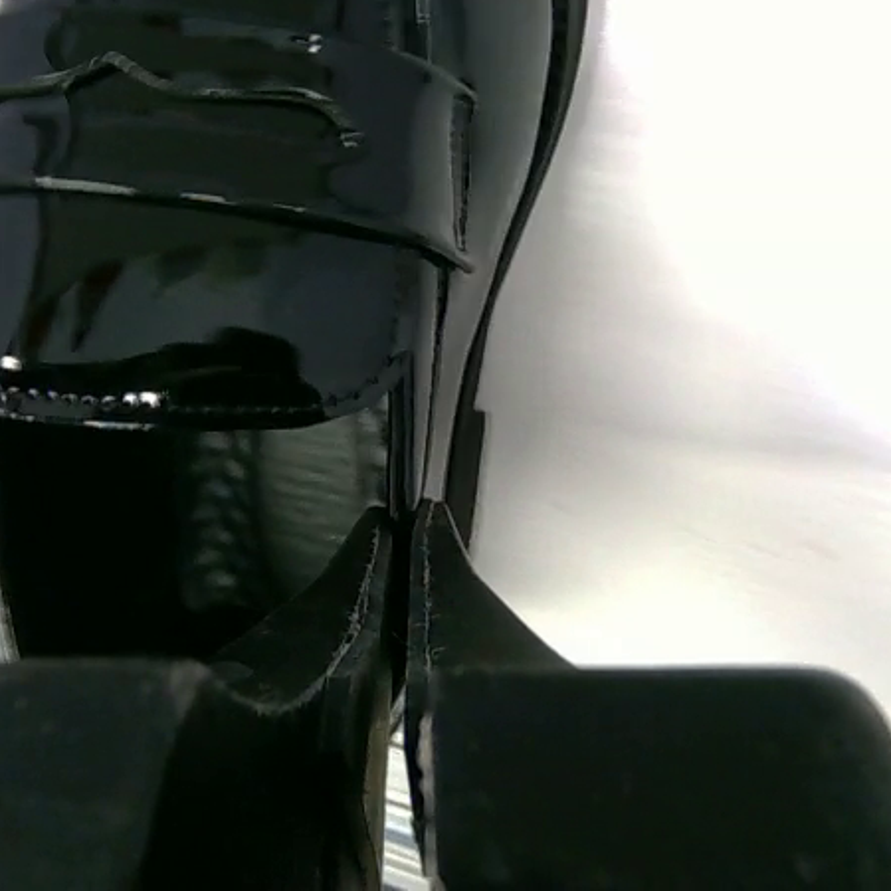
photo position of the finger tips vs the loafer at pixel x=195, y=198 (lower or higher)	lower
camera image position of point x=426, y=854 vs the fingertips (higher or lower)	lower
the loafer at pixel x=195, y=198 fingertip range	0.076 metres
